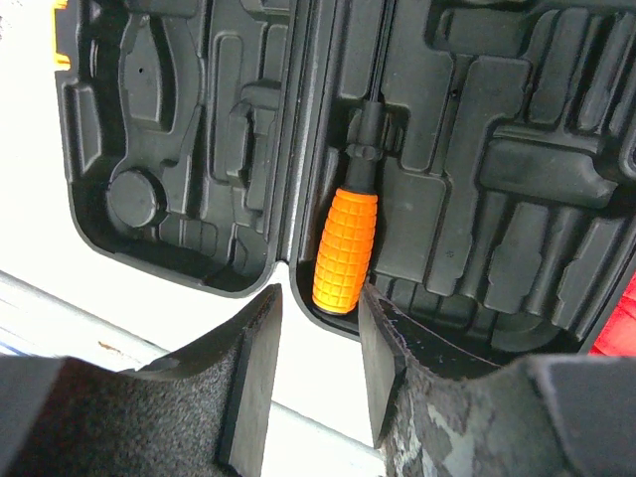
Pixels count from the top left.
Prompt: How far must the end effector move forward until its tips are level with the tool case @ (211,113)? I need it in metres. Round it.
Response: 0.12 metres along the approach axis.

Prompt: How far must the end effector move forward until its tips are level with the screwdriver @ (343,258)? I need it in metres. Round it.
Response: 0.03 metres along the approach axis.

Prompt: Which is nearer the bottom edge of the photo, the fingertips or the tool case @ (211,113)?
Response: The fingertips are closer to the bottom edge than the tool case @ (211,113).

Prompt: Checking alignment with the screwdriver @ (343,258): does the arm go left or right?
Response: That's right.

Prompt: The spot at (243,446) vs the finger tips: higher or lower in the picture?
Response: The spot at (243,446) is lower in the picture.

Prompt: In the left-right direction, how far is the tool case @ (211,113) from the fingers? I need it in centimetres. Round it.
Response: 6 centimetres left, approximately.

